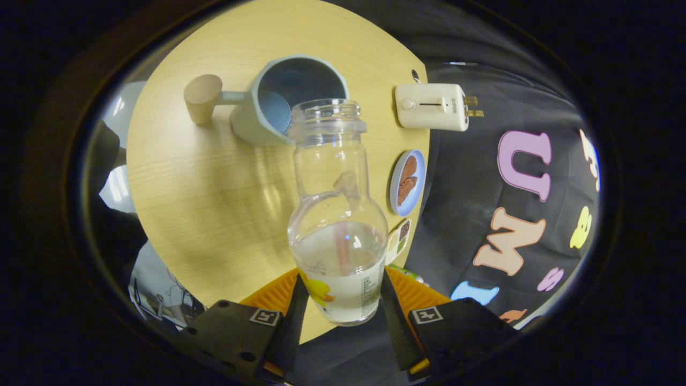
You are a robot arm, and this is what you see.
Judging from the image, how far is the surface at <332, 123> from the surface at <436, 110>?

Best guess: 34.8 cm.

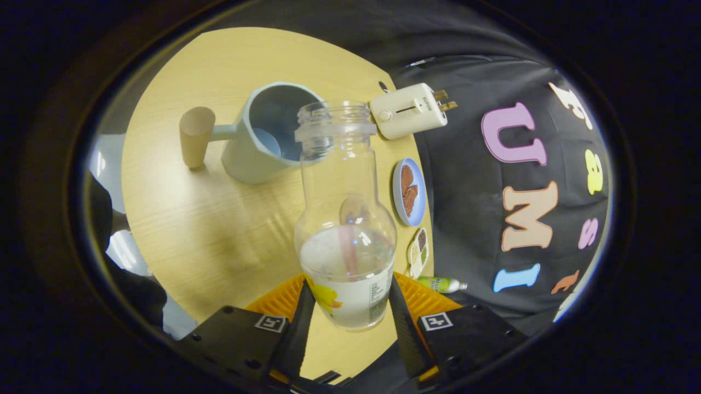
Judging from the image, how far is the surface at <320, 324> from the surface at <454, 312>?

Best guess: 28.1 cm.

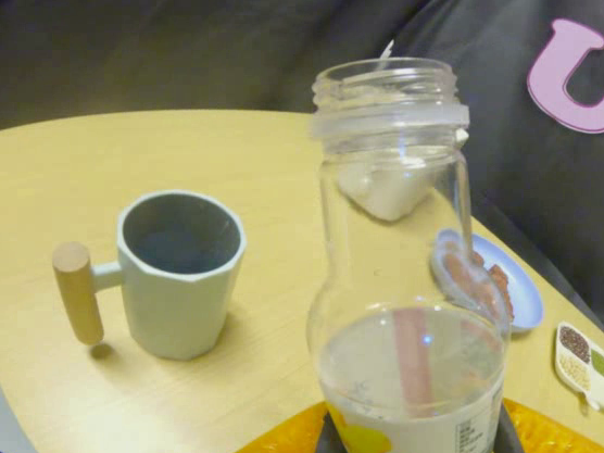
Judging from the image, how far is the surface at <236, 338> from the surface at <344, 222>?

Best guess: 23.7 cm.

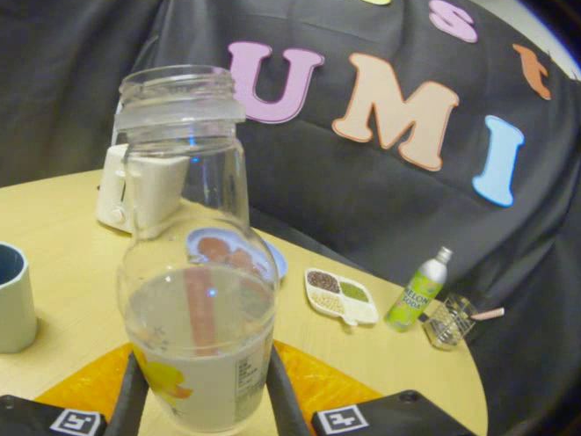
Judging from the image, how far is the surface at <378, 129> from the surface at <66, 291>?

Best guess: 84.6 cm.

